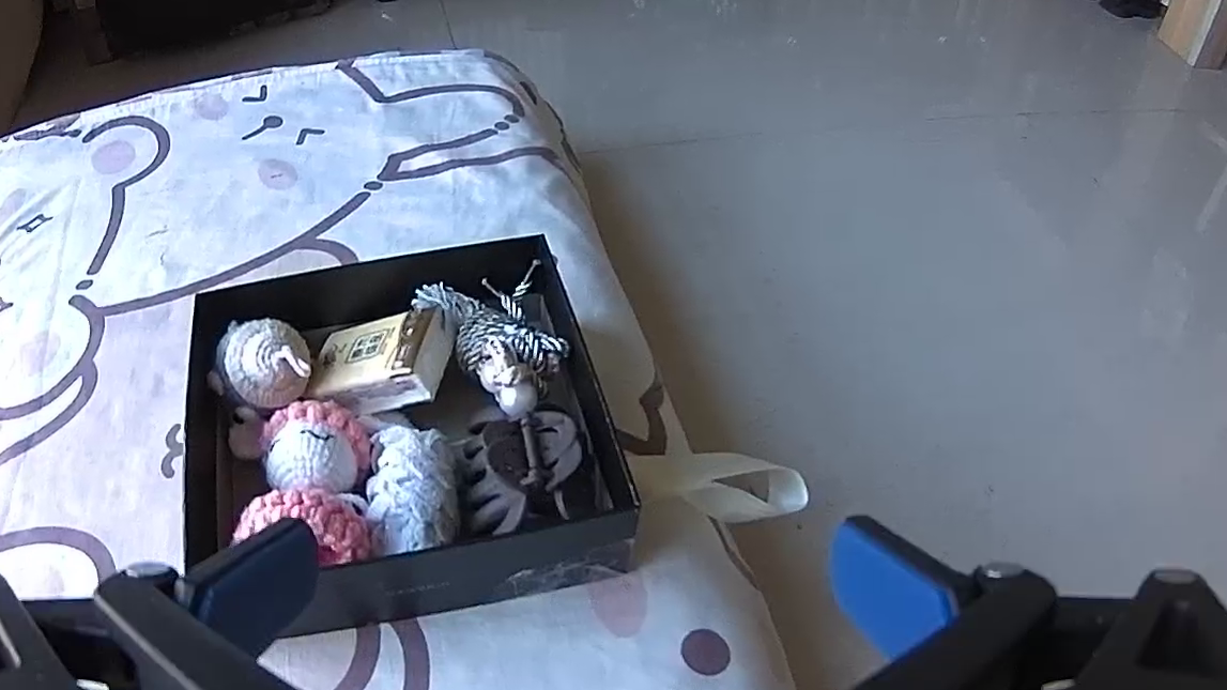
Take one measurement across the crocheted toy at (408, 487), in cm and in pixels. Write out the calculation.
Physical size: about 4.2 cm
Edges: (367, 490), (456, 485)
Size in pixels = sqrt((456 - 367)^2 + (490 - 485)^2) = 89 px
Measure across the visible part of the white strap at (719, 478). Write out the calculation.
Physical size: about 3.6 cm
Edges: (719, 454), (719, 521)
Size in pixels = 521 - 454 = 67 px
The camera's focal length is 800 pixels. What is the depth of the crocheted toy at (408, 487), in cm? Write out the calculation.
Depth = focal length * physical size / size in pixels = 800 * 4.2 / 89 = 37.8 cm
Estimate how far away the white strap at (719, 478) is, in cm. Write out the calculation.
Depth = focal length * physical size / size in pixels = 800 * 3.6 / 67 = 43.0 cm
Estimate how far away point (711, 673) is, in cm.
35.0
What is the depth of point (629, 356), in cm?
49.2
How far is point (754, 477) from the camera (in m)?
0.416
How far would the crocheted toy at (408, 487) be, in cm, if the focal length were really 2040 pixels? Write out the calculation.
Depth = focal length * physical size / size in pixels = 2040 * 4.2 / 89 = 96.3 cm
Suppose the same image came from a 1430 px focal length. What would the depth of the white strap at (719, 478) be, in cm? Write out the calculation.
Depth = focal length * physical size / size in pixels = 1430 * 3.6 / 67 = 76.8 cm
